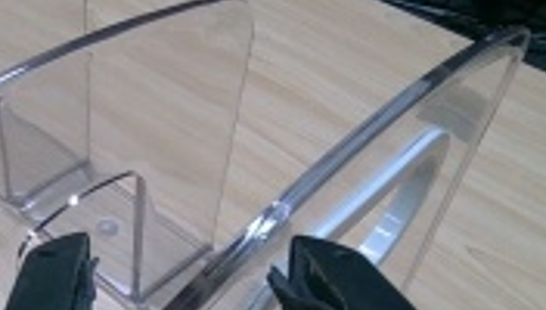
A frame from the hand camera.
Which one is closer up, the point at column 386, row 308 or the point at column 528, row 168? The point at column 386, row 308
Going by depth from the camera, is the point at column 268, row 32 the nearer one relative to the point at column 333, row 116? No
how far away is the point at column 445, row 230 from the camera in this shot 33.1 cm
